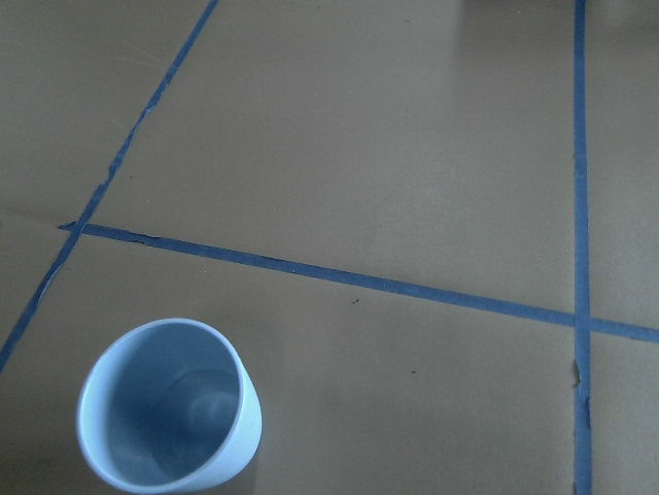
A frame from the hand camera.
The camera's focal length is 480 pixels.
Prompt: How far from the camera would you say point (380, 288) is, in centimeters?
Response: ~35.7 centimeters

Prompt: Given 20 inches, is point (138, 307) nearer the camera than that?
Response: yes

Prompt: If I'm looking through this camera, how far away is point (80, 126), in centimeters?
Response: ~46.1 centimeters

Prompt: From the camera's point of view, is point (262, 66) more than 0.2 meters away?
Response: yes

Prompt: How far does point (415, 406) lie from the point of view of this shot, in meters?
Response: ~0.313 meters

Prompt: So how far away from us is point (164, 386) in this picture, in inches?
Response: ~11.5 inches

